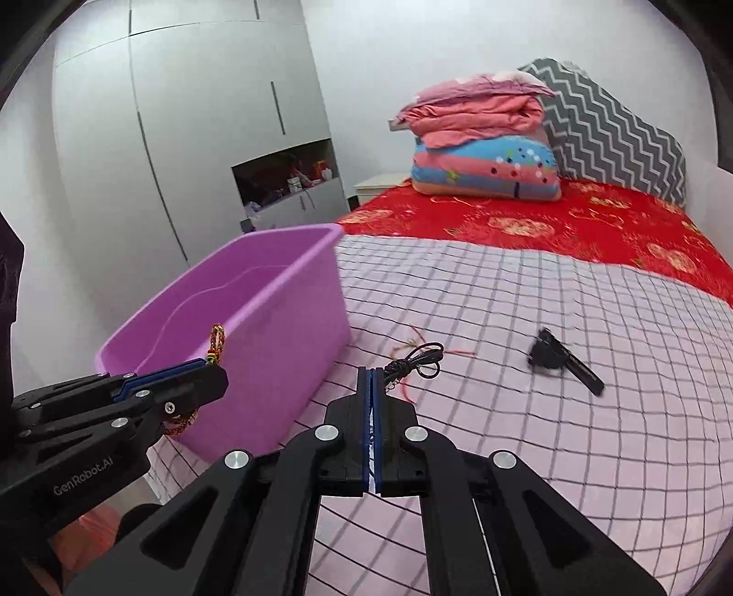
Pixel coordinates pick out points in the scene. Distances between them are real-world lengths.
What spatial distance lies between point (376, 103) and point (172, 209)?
1.63m

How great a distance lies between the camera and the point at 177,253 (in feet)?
4.42

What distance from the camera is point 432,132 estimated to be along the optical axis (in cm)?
96.3

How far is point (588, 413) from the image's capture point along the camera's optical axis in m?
0.27

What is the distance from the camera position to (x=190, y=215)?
4.444 ft

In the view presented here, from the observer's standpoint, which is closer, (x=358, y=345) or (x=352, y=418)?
(x=352, y=418)

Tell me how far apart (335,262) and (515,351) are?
0.975 ft

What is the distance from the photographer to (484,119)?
827 millimetres

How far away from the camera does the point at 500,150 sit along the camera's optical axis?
0.85m

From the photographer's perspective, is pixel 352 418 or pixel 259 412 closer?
pixel 352 418

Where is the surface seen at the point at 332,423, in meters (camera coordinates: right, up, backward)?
(-0.012, -0.037, -0.090)

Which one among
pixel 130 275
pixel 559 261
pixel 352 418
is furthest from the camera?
pixel 130 275

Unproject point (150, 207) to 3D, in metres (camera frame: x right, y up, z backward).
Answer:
(-1.204, 0.583, -1.131)

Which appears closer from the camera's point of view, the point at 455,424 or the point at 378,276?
the point at 455,424

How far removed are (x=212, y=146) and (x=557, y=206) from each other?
1867 mm

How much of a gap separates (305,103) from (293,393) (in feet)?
7.59

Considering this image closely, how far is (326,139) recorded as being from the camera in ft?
6.84

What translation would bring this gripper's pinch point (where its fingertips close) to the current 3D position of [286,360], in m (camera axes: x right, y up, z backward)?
(-0.097, -0.019, -0.189)

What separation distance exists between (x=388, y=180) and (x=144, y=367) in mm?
1884

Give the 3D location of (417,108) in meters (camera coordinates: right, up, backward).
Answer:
(0.206, 0.857, -0.943)

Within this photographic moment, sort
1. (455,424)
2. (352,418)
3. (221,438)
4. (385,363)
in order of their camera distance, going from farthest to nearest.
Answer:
1. (385,363)
2. (455,424)
3. (221,438)
4. (352,418)

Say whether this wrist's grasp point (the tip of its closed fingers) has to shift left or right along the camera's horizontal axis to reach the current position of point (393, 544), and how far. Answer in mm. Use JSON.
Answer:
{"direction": "right", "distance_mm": 24}

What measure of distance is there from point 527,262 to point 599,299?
19.6cm

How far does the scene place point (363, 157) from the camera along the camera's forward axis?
2114mm

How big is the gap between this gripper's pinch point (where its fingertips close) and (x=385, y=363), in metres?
0.29

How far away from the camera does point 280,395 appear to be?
1.046ft

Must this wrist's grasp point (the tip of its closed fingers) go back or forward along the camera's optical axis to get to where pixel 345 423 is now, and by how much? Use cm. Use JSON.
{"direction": "back", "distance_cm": 4.1}
